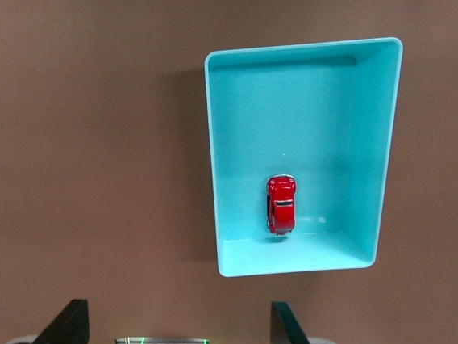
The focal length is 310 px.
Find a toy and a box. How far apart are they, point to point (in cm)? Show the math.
Toy: at (281, 203), depth ≈ 50.4 cm
Box: at (306, 113), depth ≈ 49.4 cm
Gap in the image plane ≈ 14.7 cm
Depth gap = 50.4 - 49.4 = 1.0 cm
Total distance = √(gap in the image plane² + depth gap²) = √(14.7² + 1.0²) = 14.7 cm
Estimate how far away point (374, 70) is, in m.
0.430
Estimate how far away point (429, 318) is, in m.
0.624
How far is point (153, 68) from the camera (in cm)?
47.8
